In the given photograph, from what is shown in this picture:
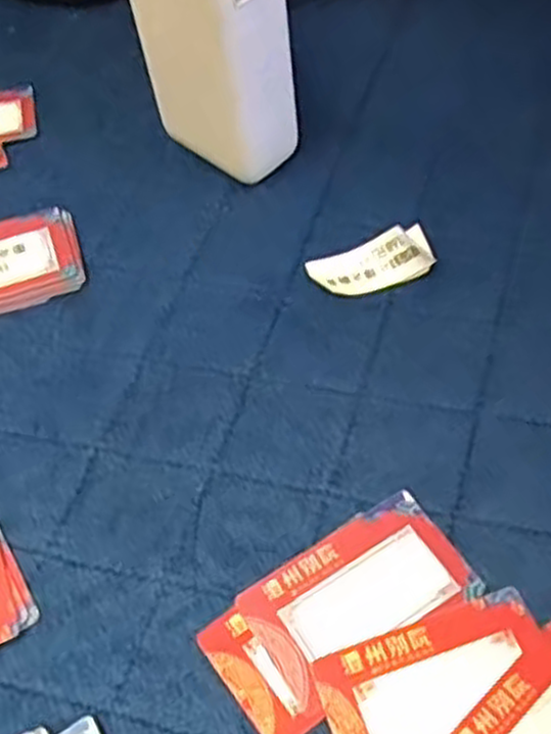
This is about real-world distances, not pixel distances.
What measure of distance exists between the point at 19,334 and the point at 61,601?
0.470 feet

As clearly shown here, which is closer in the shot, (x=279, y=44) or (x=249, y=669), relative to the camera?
(x=249, y=669)

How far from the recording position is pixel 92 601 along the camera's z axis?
0.33 m

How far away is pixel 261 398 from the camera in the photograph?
38.1 centimetres

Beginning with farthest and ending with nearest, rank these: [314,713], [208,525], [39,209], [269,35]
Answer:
1. [39,209]
2. [269,35]
3. [208,525]
4. [314,713]

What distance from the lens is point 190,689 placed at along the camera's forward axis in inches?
12.05

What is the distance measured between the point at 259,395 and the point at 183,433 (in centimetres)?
3.9

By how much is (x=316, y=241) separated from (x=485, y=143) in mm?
126

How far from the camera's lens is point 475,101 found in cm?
49.3

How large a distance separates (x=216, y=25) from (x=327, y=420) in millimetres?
189

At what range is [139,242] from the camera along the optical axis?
0.44 m

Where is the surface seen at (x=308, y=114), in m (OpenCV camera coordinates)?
(0.020, -0.153, 0.493)

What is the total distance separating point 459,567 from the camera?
32.1 centimetres

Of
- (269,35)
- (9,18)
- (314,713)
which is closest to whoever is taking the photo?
(314,713)

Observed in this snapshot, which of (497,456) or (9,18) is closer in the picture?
(497,456)

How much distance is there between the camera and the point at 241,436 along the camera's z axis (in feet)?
1.21

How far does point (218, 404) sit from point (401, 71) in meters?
0.26

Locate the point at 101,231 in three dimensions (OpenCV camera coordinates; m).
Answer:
(-0.096, -0.075, 0.449)

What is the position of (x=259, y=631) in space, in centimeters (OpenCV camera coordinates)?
(-0.6, 10.2, 31.4)

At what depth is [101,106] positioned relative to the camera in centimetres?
51.7

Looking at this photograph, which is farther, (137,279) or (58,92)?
(58,92)

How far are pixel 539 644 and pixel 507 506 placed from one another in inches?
2.28

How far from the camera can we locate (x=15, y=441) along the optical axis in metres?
0.38
